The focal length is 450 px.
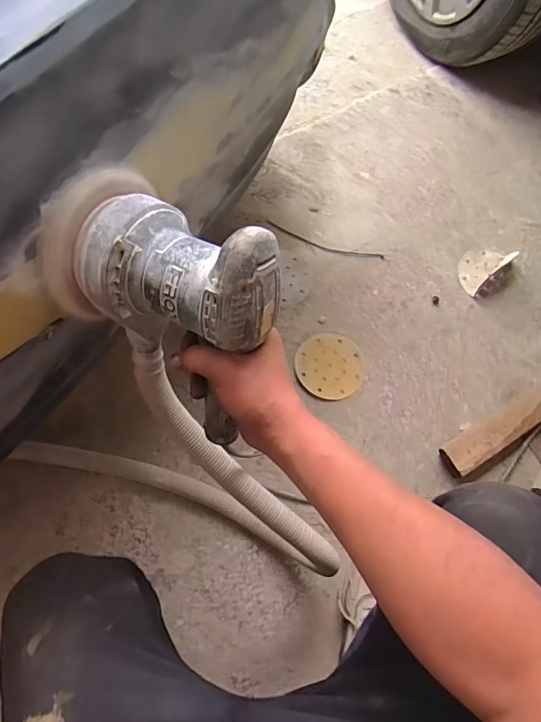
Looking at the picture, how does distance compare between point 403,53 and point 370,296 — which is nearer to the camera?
point 370,296

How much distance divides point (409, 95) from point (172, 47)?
42.19 inches

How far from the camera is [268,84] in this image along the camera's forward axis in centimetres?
56.7

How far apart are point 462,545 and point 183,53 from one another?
46.9cm

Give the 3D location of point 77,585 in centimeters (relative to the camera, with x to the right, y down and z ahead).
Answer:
(-23.2, 26.9, 53.6)

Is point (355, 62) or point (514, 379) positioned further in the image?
point (355, 62)

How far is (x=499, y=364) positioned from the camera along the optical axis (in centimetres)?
94.1

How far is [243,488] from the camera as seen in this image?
21.53 inches

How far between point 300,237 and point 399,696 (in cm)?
88.9

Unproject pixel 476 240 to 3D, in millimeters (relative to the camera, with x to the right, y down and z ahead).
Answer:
(483, -282, 1046)

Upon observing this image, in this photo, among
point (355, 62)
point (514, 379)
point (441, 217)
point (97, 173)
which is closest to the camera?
point (97, 173)

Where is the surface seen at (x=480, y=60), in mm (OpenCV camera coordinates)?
(549, -784, 1163)

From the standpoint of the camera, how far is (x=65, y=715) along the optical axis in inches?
17.52

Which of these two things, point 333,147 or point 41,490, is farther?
point 333,147

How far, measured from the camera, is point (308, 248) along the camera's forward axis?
3.383 feet

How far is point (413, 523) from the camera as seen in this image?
1.068 ft

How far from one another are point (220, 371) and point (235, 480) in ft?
0.715

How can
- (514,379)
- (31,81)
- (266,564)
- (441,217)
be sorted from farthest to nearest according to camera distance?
(441,217) > (514,379) > (266,564) > (31,81)

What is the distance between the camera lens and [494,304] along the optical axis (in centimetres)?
100.1

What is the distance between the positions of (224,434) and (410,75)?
1.289 m

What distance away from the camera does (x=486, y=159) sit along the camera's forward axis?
1.151 meters

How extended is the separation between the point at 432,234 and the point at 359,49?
686mm

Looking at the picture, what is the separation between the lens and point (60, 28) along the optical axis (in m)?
0.302
